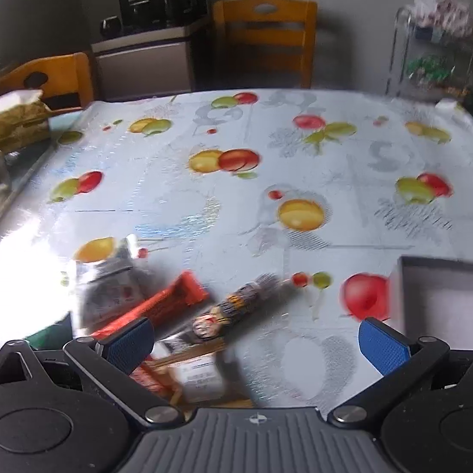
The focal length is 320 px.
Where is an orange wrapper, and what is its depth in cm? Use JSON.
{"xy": [185, 292], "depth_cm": 28.3}
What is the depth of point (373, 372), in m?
0.235
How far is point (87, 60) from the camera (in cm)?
55.7
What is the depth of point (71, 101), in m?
0.644
